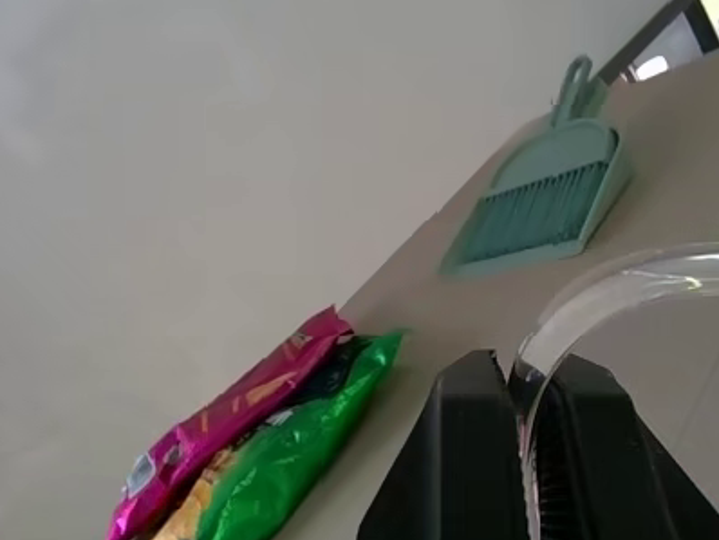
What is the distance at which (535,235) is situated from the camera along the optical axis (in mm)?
465

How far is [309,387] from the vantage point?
1.402 feet

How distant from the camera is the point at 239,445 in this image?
416mm

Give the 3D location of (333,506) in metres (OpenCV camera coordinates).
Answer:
(-0.012, 0.118, 0.353)

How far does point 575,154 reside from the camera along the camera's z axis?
0.481 meters

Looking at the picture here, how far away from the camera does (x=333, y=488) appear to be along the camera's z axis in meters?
0.367

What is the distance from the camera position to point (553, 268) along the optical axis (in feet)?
1.393

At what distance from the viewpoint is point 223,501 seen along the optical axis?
36.5 centimetres

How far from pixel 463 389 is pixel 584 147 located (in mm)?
437

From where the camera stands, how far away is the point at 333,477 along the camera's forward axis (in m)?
0.377

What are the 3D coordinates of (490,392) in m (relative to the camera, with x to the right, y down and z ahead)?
(0.014, 0.013, 0.076)

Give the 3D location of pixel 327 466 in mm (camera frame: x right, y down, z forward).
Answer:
(-16, 108, 390)

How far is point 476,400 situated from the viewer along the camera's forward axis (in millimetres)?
75
